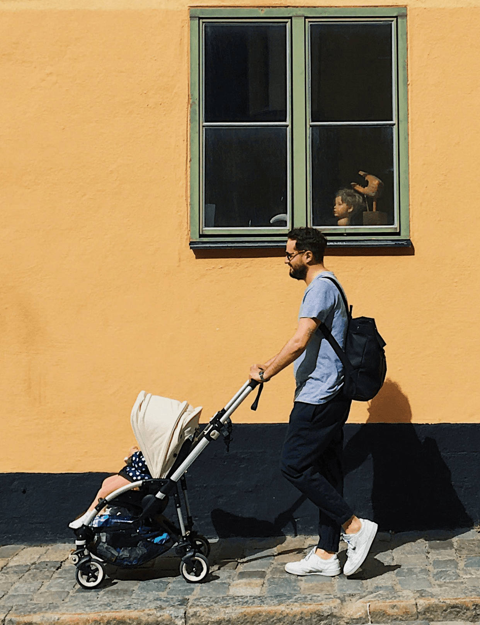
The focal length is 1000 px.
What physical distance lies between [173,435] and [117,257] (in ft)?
5.35

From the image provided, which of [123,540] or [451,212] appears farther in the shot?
[451,212]

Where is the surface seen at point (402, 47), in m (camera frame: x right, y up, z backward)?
(1.14, 1.87, -7.06)

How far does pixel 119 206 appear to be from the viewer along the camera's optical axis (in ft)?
23.0

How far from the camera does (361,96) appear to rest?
7145 mm

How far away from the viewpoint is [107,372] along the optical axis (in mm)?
6993

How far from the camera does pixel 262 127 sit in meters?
7.14

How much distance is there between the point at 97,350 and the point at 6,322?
2.19 ft

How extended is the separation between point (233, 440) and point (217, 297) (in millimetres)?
1005

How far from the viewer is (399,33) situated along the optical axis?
278 inches

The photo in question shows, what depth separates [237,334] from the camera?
6988mm

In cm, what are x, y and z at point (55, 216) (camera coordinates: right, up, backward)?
(-130, 67, -700)

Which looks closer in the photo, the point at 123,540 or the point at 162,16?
the point at 123,540

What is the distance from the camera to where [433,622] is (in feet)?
17.9

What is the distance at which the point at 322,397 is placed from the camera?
19.7 ft

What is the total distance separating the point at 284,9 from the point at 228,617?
416cm

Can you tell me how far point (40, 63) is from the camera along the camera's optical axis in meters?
7.02

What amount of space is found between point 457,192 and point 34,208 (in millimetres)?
2975

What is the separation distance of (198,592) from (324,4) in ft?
13.4

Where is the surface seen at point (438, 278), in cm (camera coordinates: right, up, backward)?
(139, 24, -700)

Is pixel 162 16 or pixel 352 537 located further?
pixel 162 16
